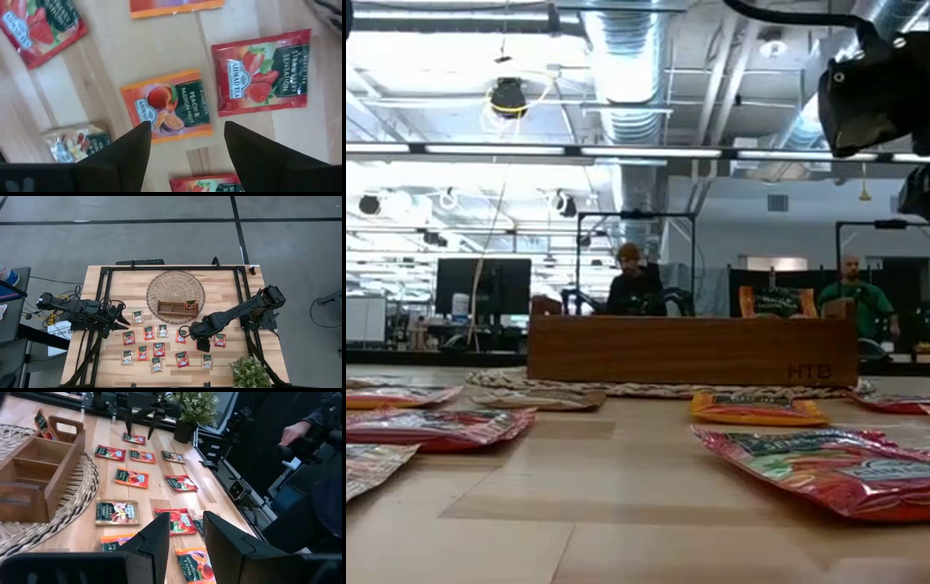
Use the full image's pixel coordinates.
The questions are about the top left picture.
(1) fingertips—the orange peach sachet at <166, 105> distance?
Solution: roughly 2.2 in
